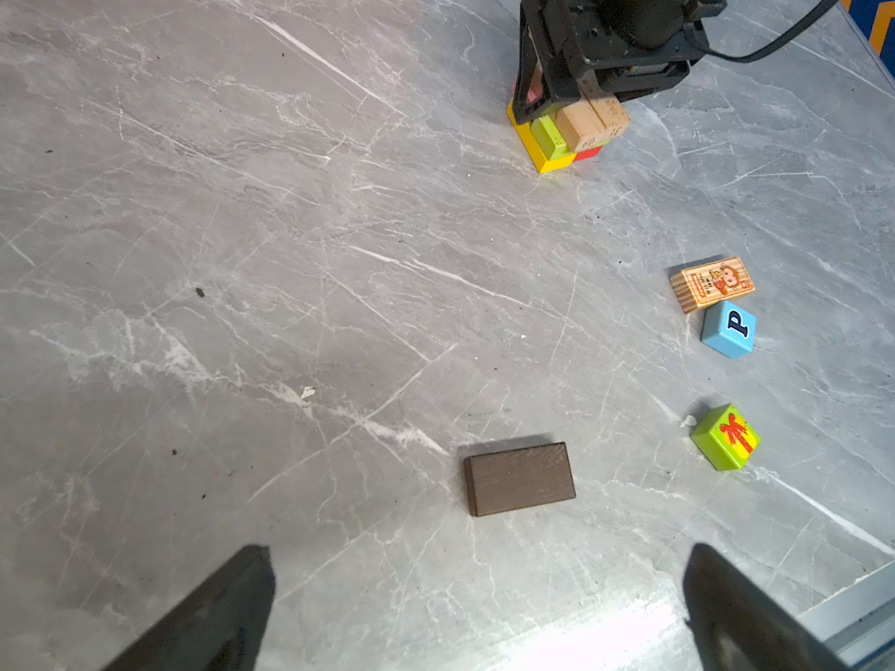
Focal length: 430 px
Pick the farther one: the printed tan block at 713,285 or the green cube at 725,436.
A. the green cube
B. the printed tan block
B

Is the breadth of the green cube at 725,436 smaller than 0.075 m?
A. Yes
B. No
A

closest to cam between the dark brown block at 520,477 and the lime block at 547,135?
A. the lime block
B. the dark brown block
B

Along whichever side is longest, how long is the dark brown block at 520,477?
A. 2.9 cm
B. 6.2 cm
B

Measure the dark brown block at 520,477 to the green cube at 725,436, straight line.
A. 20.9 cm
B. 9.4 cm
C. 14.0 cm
C

